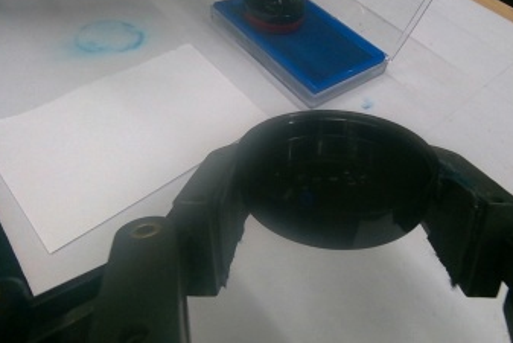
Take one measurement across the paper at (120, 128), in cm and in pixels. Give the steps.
Physical size ~ 14.7 cm
Endpoints: (13, 193), (218, 70)
Size in the image = sqrt((218 - 13)**2 + (193 - 70)**2) = 239 px
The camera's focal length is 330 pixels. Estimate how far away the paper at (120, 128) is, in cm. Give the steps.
Distance = focal length * physical size / size in the image = 330 * 14.7 / 239 = 20.3 cm
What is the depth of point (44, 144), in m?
0.192
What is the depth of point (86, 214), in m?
0.170
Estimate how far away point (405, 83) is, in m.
0.284
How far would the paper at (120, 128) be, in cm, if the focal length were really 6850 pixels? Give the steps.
Distance = focal length * physical size / size in the image = 6850 * 14.7 / 239 = 421.3 cm
